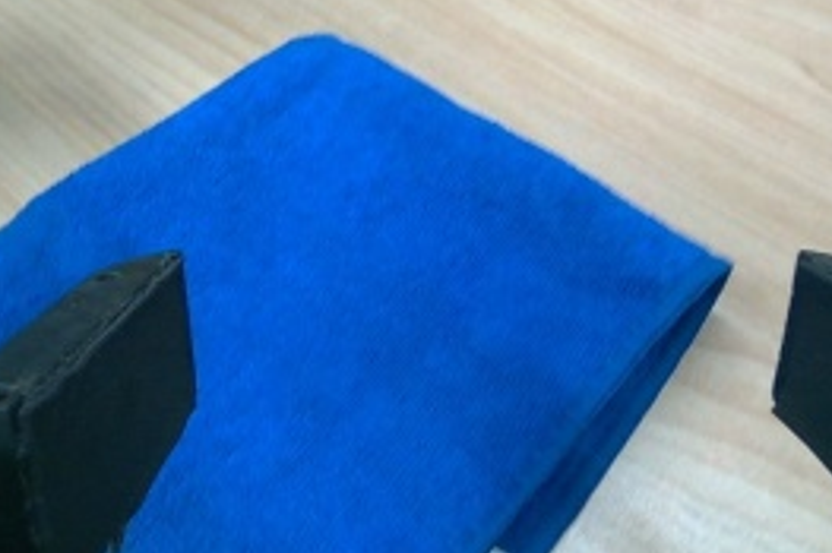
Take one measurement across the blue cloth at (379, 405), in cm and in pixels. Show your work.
True size ≈ 15.3 cm
Opposite edges: (54, 188), (562, 527)
Apparent size = sqrt((562 - 54)^2 + (527 - 188)^2) = 611 px
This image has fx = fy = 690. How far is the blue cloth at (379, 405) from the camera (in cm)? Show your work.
Depth = focal length * true size / apparent size = 690 * 15.3 / 611 = 17.3 cm
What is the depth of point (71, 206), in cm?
18.0
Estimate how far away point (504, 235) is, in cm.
17.3
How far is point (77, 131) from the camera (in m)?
0.246
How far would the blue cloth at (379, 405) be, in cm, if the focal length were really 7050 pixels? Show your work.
Depth = focal length * true size / apparent size = 7050 * 15.3 / 611 = 176.5 cm
